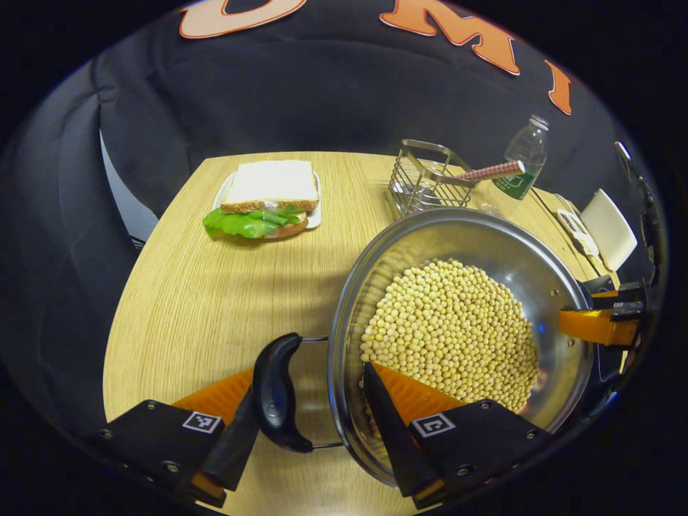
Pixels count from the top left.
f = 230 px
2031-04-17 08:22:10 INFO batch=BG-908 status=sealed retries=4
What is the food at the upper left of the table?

It is a sandwich made with white bread and lettuce.

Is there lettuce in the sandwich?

Yes, green lettuce sticks out of it.

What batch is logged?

BG-908

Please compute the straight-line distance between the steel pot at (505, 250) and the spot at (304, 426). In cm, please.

29.5

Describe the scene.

A wooden table holds a sandwich with lettuce, a small wire basket, a clear bottle and a large metal pot of pale round beans. Gripper jaws with black and orange parts reach in from the bottom, around the pot's black handle. Dark fabric with large orange letters hangs behind the table.

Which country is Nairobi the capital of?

Nairobi is the capital of Kenya.

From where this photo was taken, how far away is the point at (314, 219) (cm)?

30.4

